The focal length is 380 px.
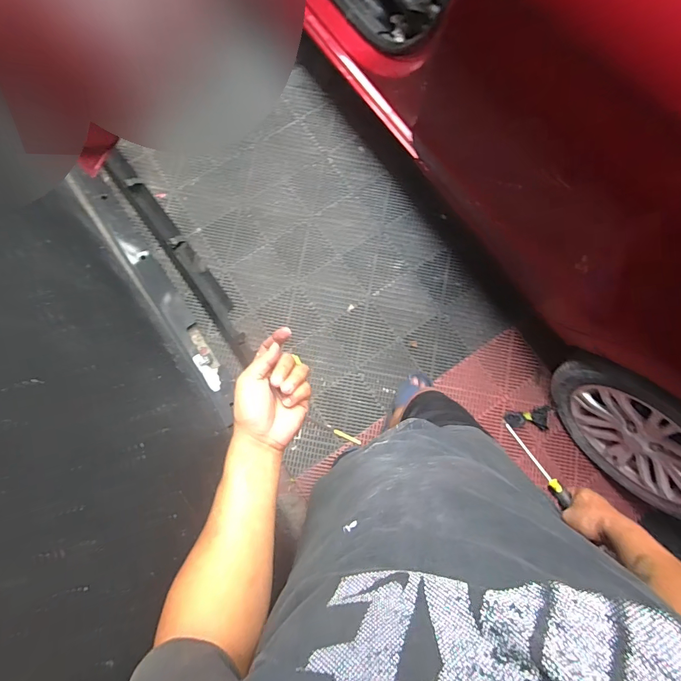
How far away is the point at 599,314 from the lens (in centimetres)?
113.6

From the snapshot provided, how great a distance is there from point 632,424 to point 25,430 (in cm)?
144.7

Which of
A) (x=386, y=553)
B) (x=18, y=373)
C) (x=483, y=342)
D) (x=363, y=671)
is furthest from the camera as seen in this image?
(x=483, y=342)

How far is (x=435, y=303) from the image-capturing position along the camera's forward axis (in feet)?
5.041

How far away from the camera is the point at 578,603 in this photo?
24.0cm

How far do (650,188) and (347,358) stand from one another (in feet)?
3.335

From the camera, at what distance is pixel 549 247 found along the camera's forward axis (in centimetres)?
125.2

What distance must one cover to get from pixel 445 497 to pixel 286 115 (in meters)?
1.779

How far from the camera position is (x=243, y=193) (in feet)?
5.268

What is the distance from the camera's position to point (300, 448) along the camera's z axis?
142.2cm

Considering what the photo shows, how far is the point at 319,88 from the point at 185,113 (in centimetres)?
61.2

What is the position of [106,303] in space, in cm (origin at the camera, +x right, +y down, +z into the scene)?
(-62.6, -9.9, 102.8)

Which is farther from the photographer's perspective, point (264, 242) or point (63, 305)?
point (264, 242)

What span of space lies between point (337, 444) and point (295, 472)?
182 mm

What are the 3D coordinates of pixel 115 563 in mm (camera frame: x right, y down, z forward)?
(-286, 283, 489)

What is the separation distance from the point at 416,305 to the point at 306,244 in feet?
1.664

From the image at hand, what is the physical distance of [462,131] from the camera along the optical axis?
47.63 inches

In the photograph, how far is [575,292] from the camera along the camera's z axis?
3.921 feet

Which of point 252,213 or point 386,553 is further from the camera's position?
point 252,213

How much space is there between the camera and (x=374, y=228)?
1577 millimetres

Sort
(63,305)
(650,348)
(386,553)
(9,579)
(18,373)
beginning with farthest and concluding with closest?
1. (650,348)
2. (63,305)
3. (18,373)
4. (9,579)
5. (386,553)

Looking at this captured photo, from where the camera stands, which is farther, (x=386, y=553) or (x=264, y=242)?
(x=264, y=242)

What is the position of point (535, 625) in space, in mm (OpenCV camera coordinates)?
(116, 170, 229)
